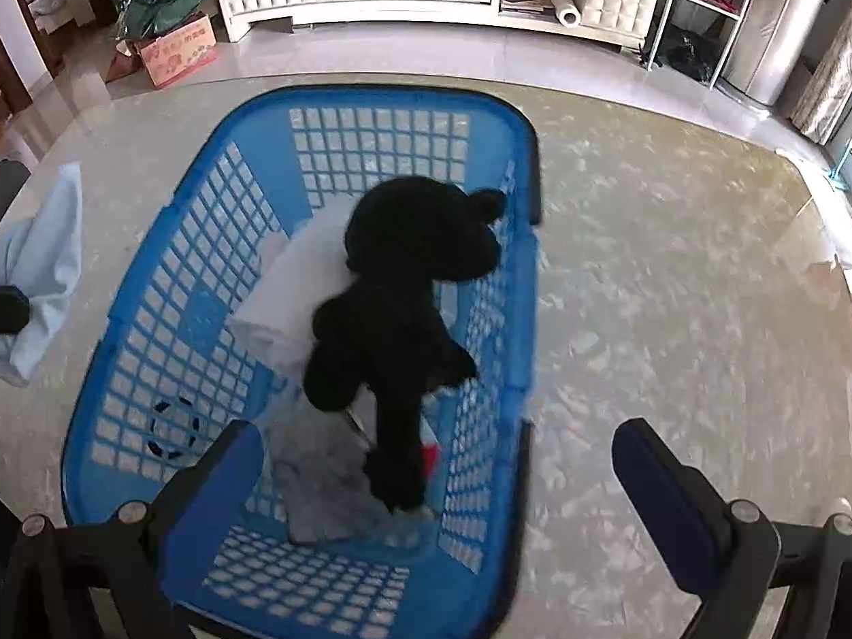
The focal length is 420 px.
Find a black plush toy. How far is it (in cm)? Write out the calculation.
Pixel: (415, 233)
Edge pixels: (368, 478), (428, 179)
Apparent size = sqrt((428 - 368)^2 + (478 - 179)^2) = 305 px
Actual size: about 13.9 cm
Distance = focal length * actual size / apparent size = 420 * 13.9 / 305 = 19.1 cm
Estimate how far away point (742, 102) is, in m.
1.221
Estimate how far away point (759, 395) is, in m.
0.275
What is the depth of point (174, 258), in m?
0.191
